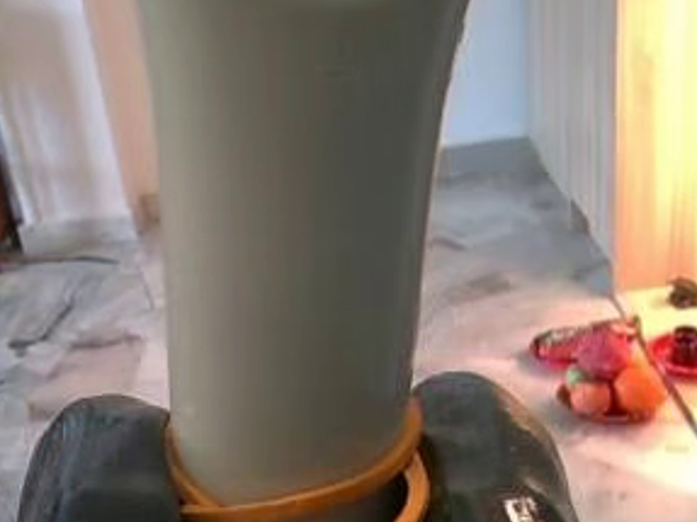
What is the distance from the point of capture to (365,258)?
0.07 meters

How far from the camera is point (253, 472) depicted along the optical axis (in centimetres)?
7.3

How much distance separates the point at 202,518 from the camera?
7.4cm

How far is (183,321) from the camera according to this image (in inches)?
2.92

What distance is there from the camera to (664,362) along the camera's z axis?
1717 millimetres

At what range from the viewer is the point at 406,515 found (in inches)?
2.96

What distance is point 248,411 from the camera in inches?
2.83

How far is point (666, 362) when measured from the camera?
1.71 meters
